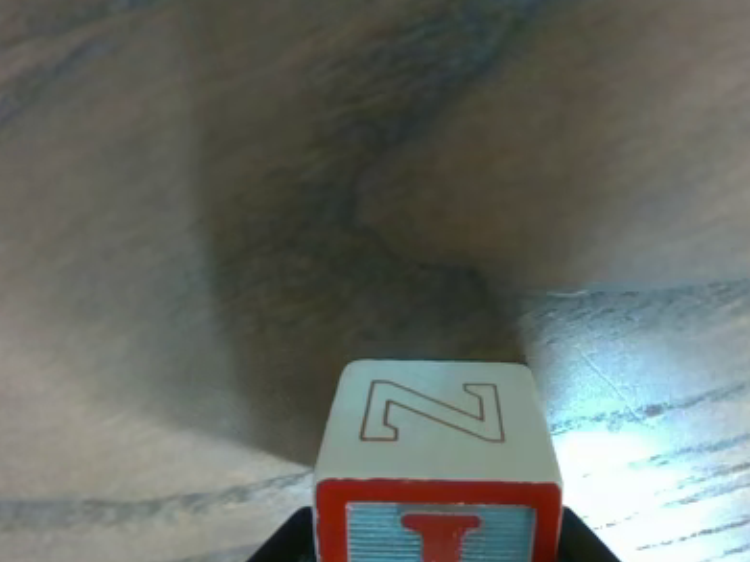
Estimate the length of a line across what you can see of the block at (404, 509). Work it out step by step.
Real size ≈ 3.0 cm
Opposite edges: (315, 509), (561, 509)
Size in the image = 561 − 315 = 246 px
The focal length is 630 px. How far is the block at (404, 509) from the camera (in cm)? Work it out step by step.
Depth = focal length × real size ÷ size in the image = 630 × 3.0 ÷ 246 = 7.7 cm
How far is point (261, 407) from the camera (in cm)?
10.2
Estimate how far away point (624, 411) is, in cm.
10.3
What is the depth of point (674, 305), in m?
0.095
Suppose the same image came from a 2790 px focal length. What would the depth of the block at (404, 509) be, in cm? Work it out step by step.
Depth = focal length × real size ÷ size in the image = 2790 × 3.0 ÷ 246 = 34.0 cm
